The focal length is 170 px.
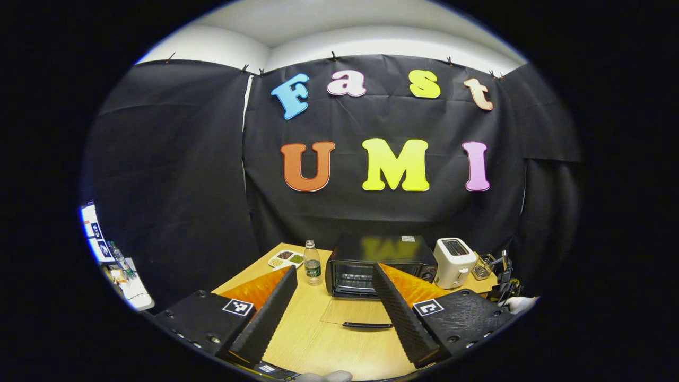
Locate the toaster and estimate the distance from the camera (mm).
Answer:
[453,261], 405 mm

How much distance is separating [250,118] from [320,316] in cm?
120.5

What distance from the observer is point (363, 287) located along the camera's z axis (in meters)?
0.482

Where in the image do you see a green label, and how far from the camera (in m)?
(313, 263), 0.527 m

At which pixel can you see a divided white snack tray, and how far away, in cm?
(285,259), 70.7 cm

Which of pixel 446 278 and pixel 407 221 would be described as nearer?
pixel 446 278

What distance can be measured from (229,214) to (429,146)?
1167 millimetres

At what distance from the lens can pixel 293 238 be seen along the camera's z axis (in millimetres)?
959

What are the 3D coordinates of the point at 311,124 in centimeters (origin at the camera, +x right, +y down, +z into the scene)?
(-14.7, -44.1, 85.2)

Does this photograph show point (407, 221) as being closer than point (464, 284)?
No

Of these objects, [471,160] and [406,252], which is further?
[471,160]

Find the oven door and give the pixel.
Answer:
[358,312]

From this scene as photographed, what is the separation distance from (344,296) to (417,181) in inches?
26.10

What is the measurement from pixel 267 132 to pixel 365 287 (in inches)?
40.27

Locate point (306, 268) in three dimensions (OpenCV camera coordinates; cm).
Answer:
(-11.0, 28.9, 53.4)

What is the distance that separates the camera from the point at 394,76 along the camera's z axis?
0.683 meters

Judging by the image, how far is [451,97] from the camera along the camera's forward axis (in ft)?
2.087

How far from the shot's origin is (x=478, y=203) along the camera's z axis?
0.676m

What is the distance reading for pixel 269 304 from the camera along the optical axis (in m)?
0.075

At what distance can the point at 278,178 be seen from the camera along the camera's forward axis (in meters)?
0.916

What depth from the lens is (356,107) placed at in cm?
78.5
